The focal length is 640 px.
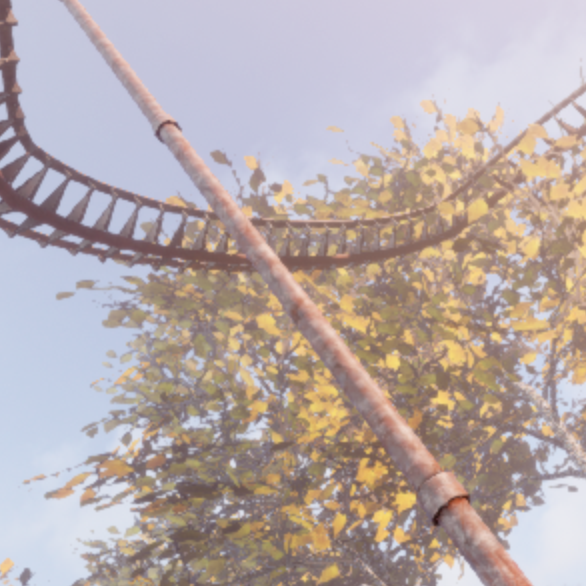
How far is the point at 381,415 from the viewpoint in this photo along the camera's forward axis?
2.99 meters

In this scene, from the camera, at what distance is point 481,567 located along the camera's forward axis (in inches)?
93.9

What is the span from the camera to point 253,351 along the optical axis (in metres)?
43.4

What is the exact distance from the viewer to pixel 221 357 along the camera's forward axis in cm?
4164

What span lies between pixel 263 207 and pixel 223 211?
134ft

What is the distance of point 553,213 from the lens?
1086 inches

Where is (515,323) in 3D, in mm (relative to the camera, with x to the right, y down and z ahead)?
(10349, 1434, 28438)

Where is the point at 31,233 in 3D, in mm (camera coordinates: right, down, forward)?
(-6873, -1485, 18691)

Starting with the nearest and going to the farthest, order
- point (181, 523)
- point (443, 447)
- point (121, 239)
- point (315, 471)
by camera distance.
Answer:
point (121, 239)
point (315, 471)
point (181, 523)
point (443, 447)

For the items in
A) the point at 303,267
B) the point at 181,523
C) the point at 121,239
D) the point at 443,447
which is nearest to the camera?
the point at 121,239

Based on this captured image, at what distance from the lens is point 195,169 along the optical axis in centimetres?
492

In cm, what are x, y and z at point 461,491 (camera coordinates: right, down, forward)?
(73, 86, 261)

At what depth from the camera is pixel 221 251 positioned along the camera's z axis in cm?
2249

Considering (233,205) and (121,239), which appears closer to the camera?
(233,205)

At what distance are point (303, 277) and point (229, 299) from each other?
1123 centimetres

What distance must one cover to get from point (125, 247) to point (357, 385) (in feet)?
56.8

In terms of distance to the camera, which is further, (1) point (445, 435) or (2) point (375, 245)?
(1) point (445, 435)

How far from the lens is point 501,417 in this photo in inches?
1541

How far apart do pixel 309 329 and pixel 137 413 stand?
137 ft

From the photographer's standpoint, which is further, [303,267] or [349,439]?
[349,439]

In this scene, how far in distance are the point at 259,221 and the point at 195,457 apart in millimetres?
14054

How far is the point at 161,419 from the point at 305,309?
140ft

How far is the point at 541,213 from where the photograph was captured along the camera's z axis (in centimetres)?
2760
